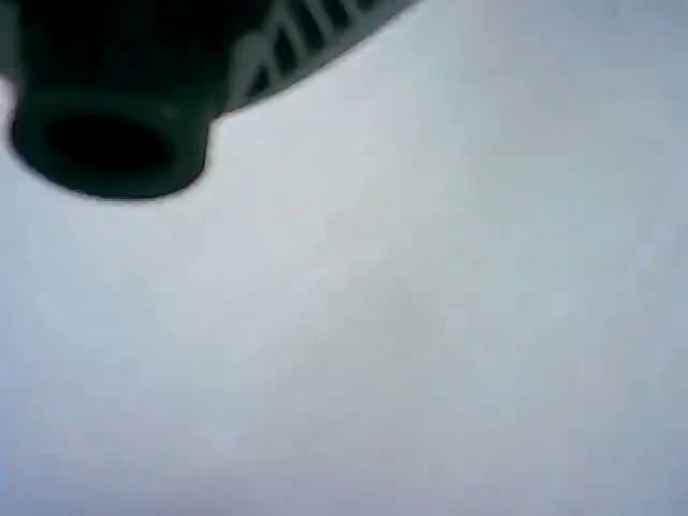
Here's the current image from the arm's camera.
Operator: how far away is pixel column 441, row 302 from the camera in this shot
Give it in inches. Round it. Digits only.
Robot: 10
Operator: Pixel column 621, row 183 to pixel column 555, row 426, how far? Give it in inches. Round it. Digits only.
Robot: 6
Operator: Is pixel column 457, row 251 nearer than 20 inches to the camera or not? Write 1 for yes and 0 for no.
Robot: 1
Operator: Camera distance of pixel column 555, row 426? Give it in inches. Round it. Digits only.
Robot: 11
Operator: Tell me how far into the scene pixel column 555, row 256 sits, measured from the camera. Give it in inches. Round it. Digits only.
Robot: 10
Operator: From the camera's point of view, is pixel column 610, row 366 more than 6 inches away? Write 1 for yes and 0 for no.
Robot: 1
